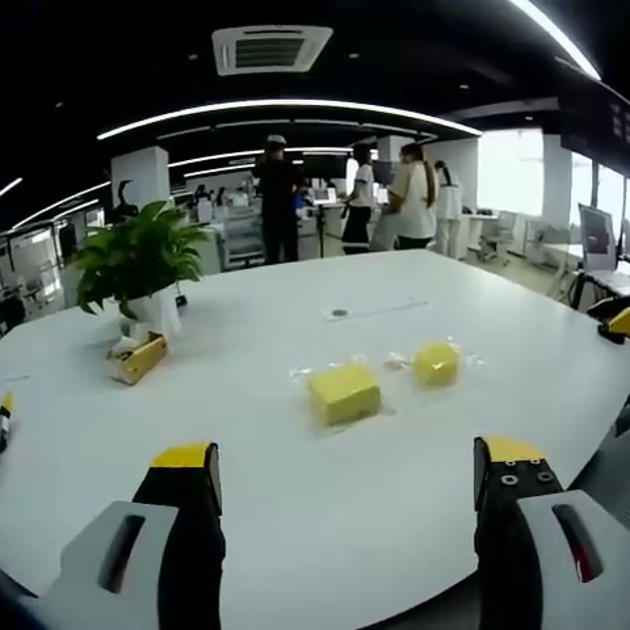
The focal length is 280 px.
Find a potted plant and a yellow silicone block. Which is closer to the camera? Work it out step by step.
Potted plant: pixel (131, 263), depth ≈ 44.4 cm
Yellow silicone block: pixel (344, 393), depth ≈ 36.6 cm
Depths: 36.6 < 44.4
Closer to the camera: yellow silicone block
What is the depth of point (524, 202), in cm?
421.2
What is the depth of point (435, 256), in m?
1.258
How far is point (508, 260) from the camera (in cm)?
438.9
